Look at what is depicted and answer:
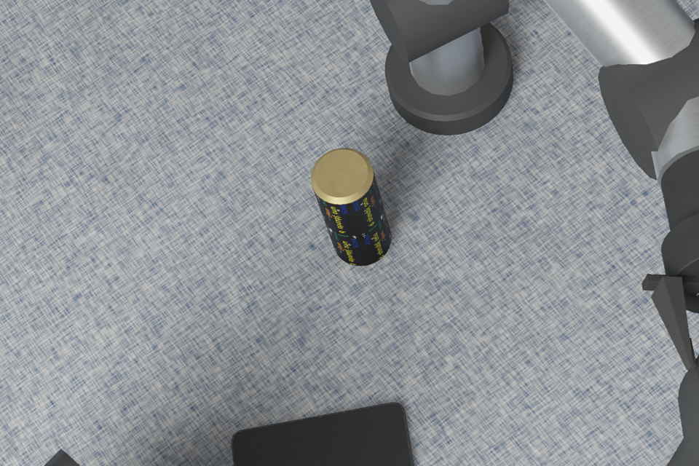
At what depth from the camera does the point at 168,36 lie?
1.696 meters

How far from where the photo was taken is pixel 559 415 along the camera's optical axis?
1.475 m

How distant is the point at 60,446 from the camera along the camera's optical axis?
1.528 m

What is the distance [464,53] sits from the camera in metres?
1.530

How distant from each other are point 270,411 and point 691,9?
0.543 m

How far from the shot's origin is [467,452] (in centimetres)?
147.3

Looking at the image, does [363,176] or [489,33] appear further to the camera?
[489,33]

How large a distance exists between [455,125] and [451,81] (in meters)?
0.045

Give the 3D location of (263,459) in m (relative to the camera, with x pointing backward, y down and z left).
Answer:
(-1.488, 0.193, 0.074)

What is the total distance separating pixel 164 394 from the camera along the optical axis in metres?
1.535

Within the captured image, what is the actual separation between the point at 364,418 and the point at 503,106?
0.324 meters

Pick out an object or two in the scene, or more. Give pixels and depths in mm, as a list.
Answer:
- can [352,206]: 1450 mm

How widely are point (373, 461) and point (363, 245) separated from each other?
0.188 meters

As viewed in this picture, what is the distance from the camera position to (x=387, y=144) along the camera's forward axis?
1.611m

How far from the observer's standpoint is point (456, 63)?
5.046 ft

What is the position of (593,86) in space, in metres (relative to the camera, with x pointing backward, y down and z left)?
(-1.606, -0.135, -0.224)

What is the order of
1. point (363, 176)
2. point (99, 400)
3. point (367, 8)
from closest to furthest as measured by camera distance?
point (363, 176), point (99, 400), point (367, 8)

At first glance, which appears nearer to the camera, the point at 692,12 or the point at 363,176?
the point at 363,176
